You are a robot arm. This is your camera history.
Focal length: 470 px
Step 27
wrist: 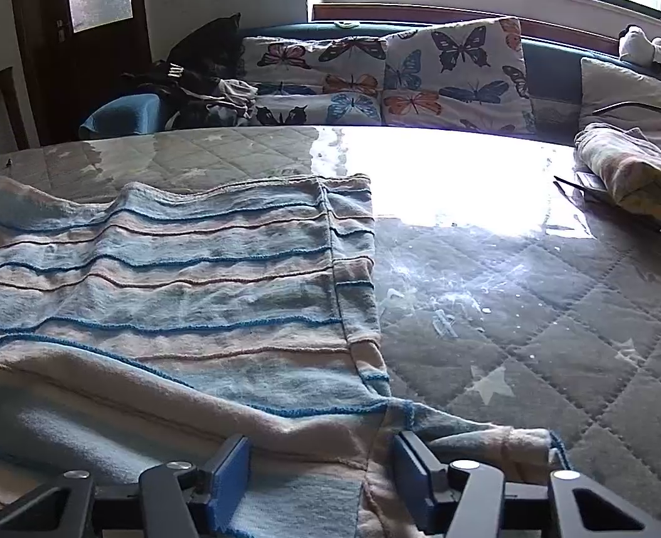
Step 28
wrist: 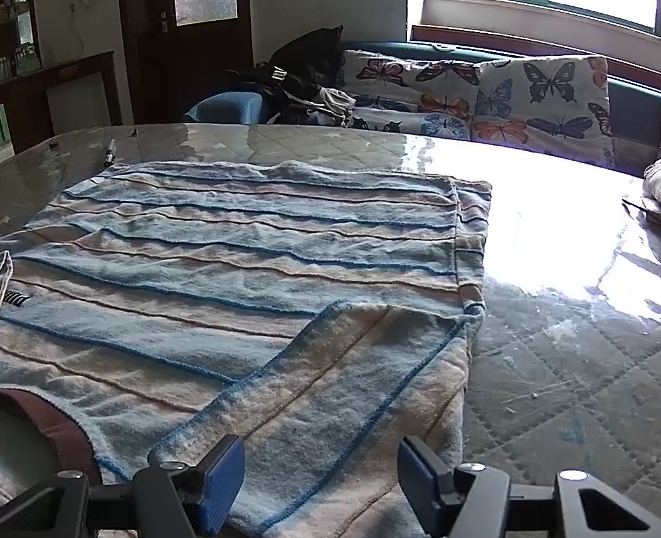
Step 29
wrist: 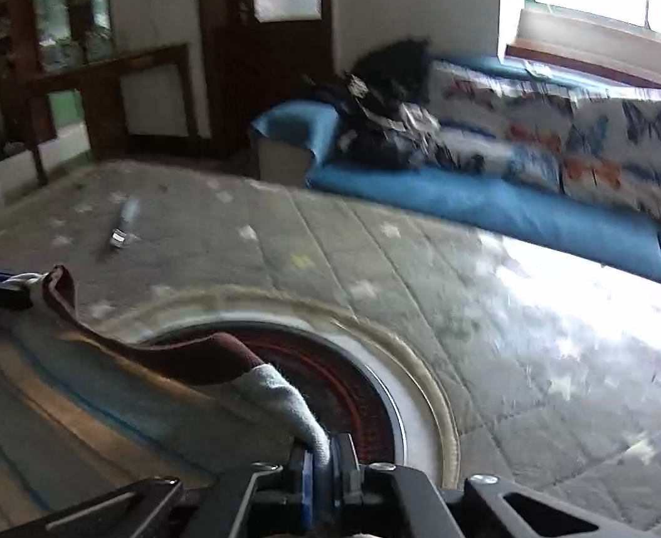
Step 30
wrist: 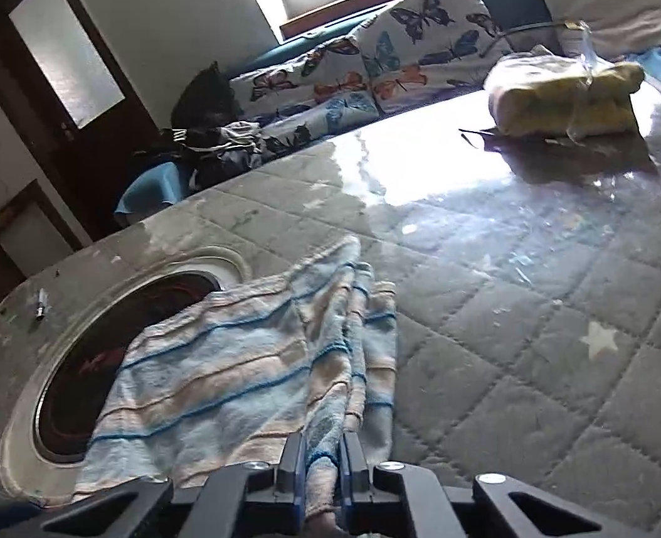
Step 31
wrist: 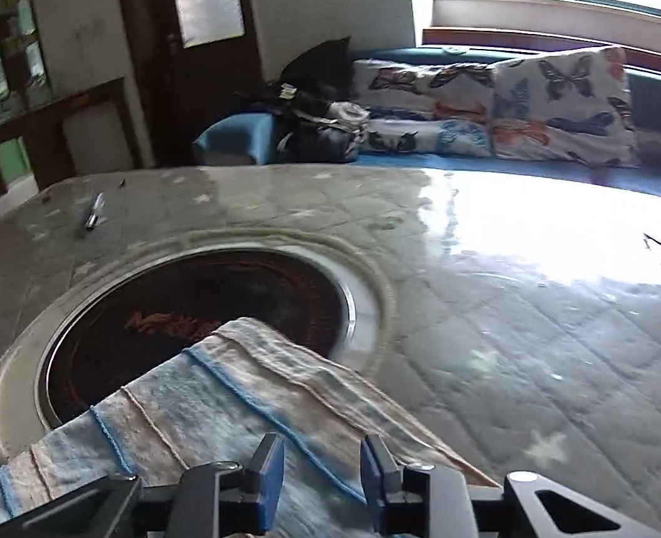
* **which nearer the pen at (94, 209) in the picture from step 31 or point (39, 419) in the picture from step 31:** point (39, 419) in the picture from step 31
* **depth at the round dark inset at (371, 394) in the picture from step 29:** 294 millimetres
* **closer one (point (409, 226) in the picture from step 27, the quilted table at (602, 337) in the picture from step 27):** the quilted table at (602, 337) in the picture from step 27
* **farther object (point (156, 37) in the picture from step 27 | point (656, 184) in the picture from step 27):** point (156, 37) in the picture from step 27
